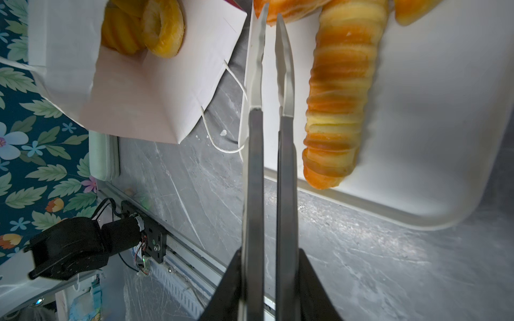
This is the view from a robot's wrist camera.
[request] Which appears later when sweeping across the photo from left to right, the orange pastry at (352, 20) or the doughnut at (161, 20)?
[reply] the orange pastry
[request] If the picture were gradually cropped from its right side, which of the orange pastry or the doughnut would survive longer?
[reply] the doughnut
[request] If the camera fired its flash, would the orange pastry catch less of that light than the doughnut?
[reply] no
